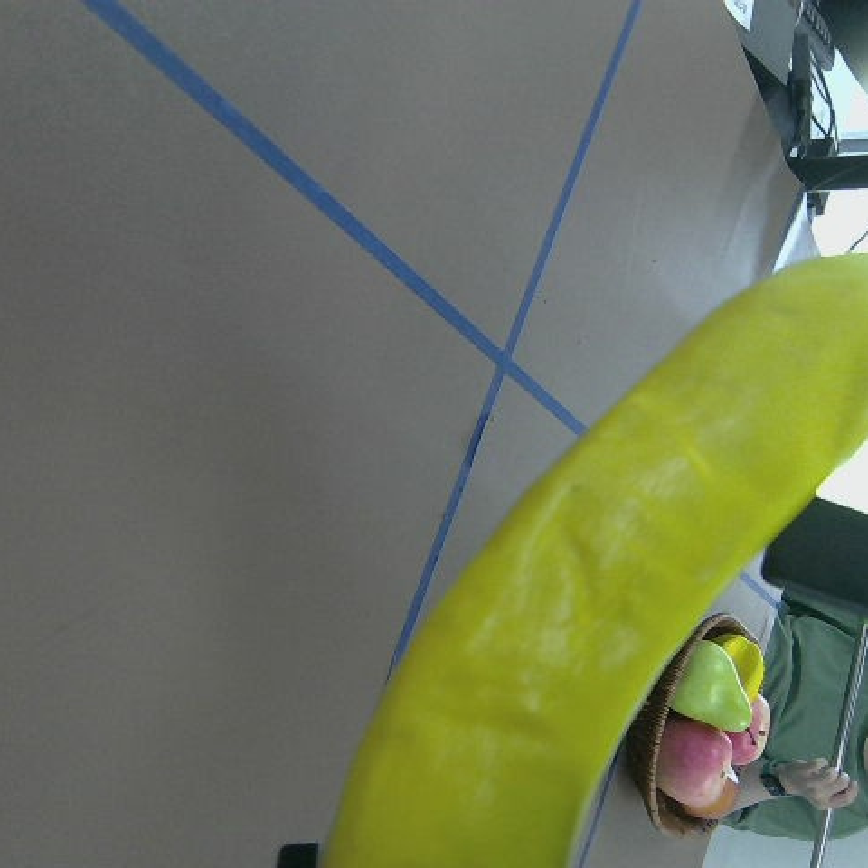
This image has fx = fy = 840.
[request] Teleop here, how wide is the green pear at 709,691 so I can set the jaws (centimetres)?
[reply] 6.7cm
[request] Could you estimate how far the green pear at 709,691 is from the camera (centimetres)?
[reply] 79.1cm
